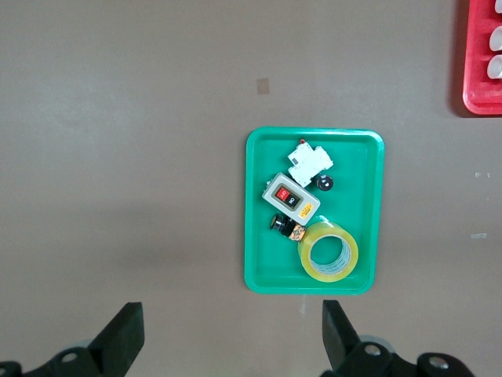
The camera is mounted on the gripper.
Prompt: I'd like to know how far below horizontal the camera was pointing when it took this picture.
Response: ~83 degrees

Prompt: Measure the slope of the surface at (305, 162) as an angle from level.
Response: ~9 degrees

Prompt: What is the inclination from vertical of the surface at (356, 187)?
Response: ~89 degrees

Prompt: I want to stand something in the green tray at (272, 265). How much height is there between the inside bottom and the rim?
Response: ~3 cm

